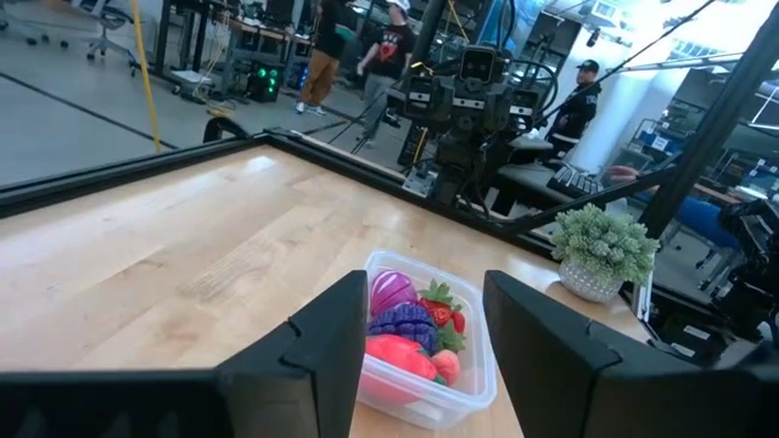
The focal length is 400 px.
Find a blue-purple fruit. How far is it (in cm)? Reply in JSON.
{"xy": [402, 325], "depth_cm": 32.3}
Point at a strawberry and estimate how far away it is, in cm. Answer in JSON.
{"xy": [444, 318], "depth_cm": 35.5}
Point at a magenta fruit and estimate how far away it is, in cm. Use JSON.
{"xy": [390, 292], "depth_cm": 36.2}
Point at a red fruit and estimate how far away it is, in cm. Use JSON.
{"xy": [396, 360], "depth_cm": 27.8}
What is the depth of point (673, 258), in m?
3.821
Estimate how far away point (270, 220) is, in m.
0.493
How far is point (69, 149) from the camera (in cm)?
214.3
